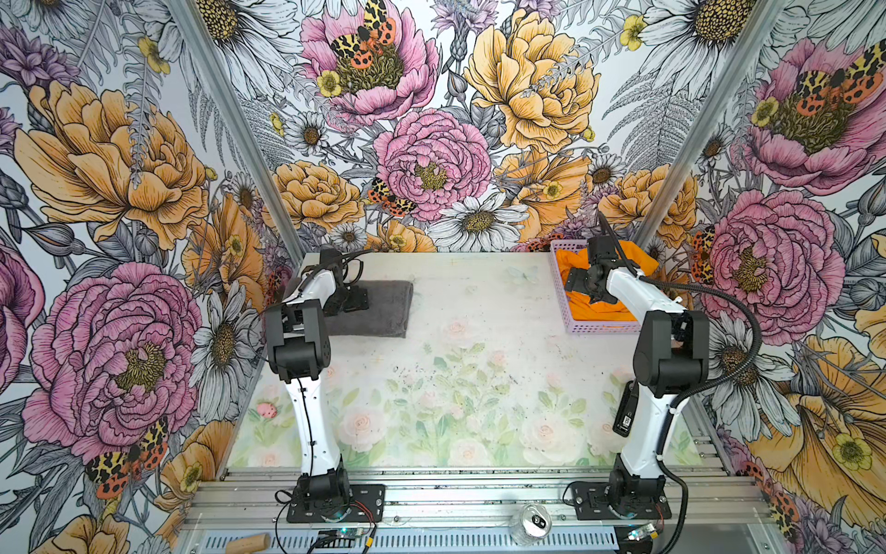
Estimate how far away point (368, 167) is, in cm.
101.7
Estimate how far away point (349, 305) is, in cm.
97.7
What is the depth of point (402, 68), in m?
0.83
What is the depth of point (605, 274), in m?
0.75
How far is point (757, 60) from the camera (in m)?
0.77
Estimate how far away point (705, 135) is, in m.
0.92
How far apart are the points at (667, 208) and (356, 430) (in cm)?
110.7
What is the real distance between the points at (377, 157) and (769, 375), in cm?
108.1
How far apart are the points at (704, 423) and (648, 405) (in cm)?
48.3
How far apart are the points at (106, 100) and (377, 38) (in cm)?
51.8
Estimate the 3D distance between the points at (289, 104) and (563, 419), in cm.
105.1
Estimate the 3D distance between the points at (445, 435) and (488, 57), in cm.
89.6
